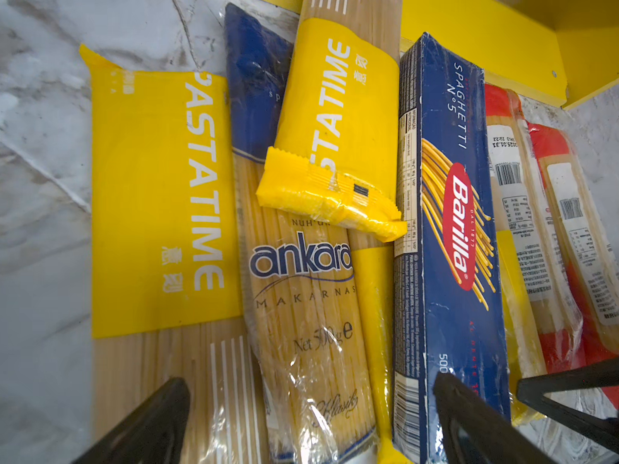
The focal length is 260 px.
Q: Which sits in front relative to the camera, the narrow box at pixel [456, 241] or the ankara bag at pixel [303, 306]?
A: The ankara bag
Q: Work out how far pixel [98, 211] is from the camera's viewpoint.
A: 13.5 centimeters
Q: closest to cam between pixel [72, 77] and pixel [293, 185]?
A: Pixel [293, 185]
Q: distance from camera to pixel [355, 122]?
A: 16.4 centimeters
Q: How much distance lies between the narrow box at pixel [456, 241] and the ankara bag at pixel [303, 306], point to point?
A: 10.9 centimeters
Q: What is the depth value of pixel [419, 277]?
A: 15.7 centimeters
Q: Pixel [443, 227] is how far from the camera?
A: 16.9 centimeters
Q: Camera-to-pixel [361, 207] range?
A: 15.0 centimeters
